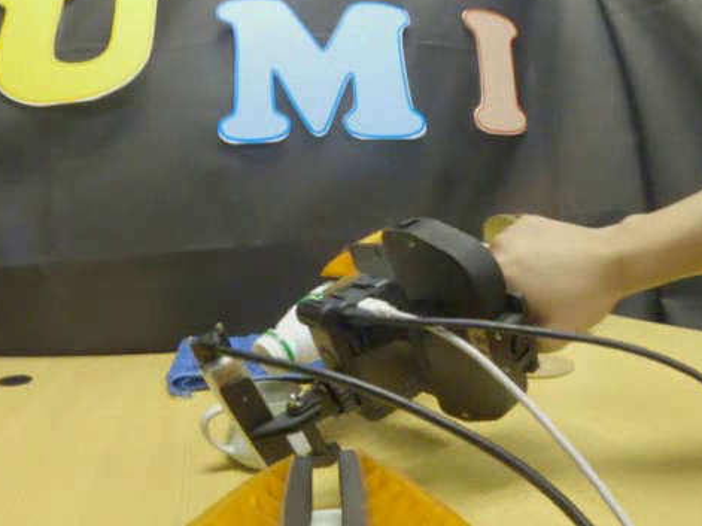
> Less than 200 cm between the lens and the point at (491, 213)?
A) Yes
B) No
A
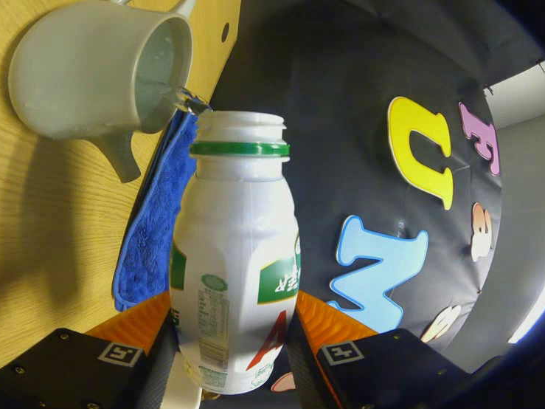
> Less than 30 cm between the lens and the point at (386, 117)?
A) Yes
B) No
B
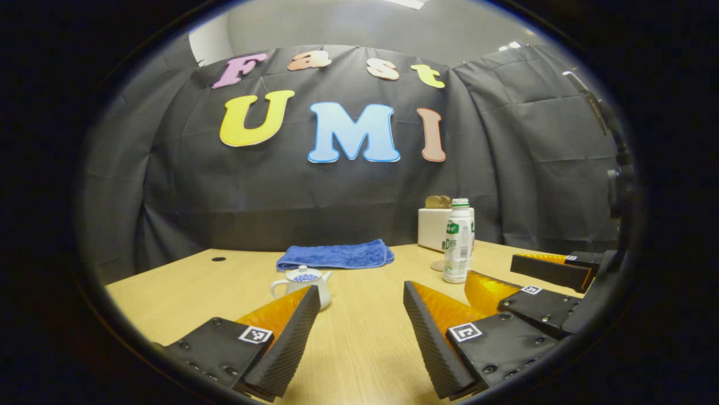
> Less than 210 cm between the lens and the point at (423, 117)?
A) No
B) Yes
B
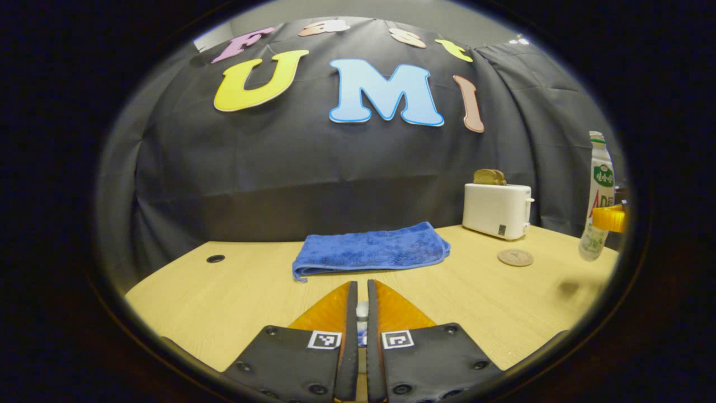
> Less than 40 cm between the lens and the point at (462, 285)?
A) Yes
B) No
A
